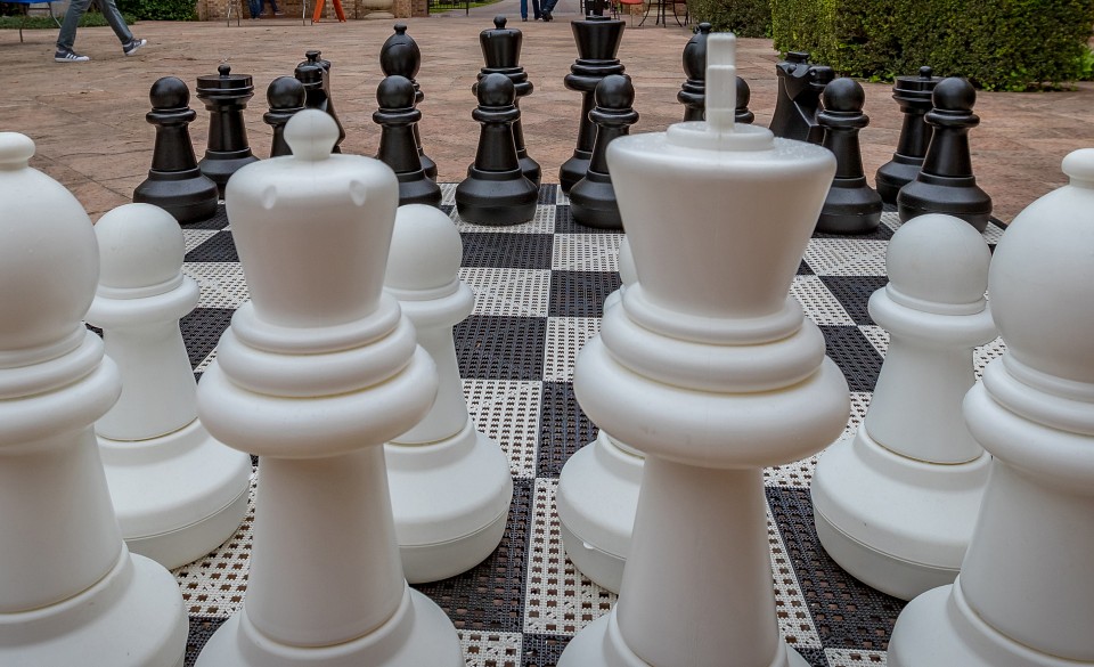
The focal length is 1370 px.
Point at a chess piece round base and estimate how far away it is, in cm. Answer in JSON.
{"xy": [899, 521], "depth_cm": 141.4}
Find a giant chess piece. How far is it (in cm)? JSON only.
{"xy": [914, 420], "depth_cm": 144.3}
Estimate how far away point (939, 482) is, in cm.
143.6
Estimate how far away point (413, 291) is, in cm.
143.0
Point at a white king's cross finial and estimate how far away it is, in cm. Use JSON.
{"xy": [721, 81], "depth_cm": 107.6}
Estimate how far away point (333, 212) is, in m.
1.10
